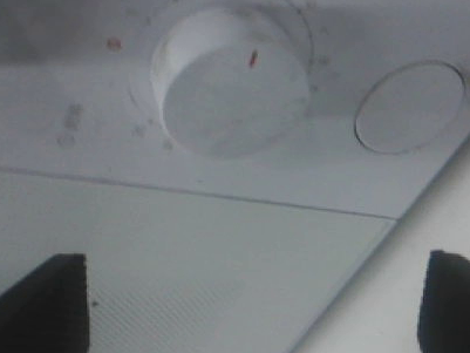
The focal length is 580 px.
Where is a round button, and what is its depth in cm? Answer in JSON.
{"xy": [411, 106], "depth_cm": 17.7}
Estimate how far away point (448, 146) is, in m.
0.19
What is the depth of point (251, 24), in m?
0.14
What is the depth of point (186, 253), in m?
0.20
